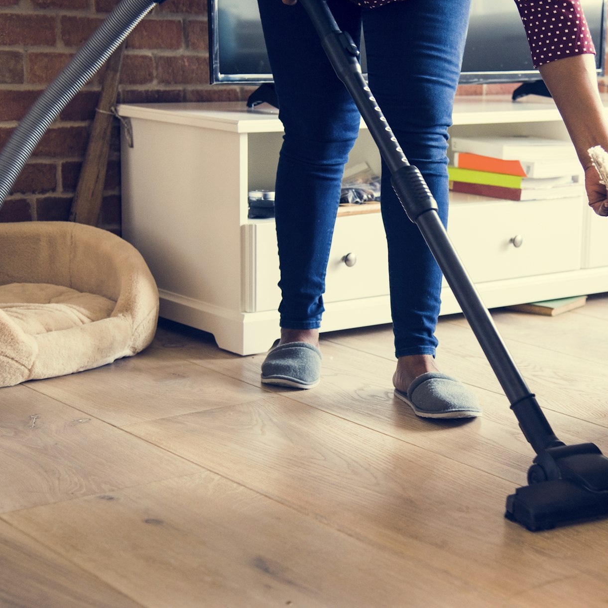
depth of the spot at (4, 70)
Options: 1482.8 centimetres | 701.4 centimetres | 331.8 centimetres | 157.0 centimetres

331.8 centimetres

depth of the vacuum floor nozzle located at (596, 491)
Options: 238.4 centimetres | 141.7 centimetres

238.4 centimetres

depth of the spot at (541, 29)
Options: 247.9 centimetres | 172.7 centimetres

247.9 centimetres

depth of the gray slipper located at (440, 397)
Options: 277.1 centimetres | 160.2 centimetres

277.1 centimetres

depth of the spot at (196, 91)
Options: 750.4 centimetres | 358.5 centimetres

358.5 centimetres

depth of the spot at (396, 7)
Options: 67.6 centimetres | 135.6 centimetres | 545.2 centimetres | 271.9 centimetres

271.9 centimetres

